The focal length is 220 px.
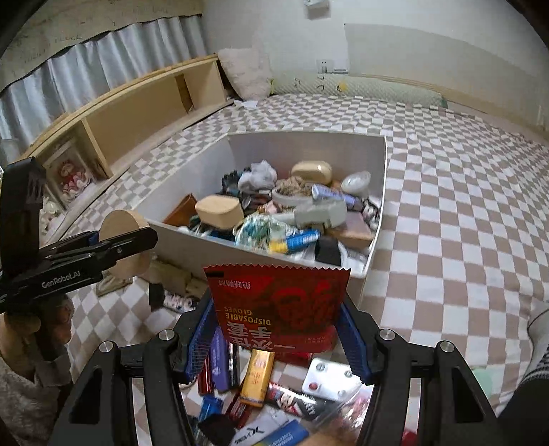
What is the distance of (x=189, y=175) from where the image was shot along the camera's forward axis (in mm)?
354

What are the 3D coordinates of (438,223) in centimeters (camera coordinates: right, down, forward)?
(26.3, -0.3, 28.2)

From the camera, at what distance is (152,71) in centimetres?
81.8

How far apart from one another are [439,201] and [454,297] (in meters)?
0.20

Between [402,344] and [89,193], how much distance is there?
84.7 centimetres

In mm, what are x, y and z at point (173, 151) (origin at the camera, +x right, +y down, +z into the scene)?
(-343, -248, 671)

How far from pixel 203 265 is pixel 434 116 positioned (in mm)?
942

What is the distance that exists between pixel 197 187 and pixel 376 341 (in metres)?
0.37

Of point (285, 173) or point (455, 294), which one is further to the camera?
point (285, 173)

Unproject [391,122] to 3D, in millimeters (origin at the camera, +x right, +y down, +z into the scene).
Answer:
(379, -335, 594)

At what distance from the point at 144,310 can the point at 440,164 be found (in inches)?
25.52

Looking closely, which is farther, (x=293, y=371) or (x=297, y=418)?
(x=293, y=371)

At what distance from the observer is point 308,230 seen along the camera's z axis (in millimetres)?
254

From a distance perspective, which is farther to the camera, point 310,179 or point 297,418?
point 310,179

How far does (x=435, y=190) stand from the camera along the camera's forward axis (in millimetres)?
337

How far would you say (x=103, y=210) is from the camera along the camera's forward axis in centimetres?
48.0

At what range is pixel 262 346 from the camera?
0.354ft

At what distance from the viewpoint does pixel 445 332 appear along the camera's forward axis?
0.17 m

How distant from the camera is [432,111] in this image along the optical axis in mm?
655

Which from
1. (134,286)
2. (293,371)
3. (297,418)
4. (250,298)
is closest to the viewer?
(250,298)

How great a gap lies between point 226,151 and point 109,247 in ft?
1.12

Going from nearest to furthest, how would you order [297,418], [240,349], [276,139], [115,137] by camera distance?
[297,418] → [240,349] → [276,139] → [115,137]

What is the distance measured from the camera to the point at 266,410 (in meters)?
0.15
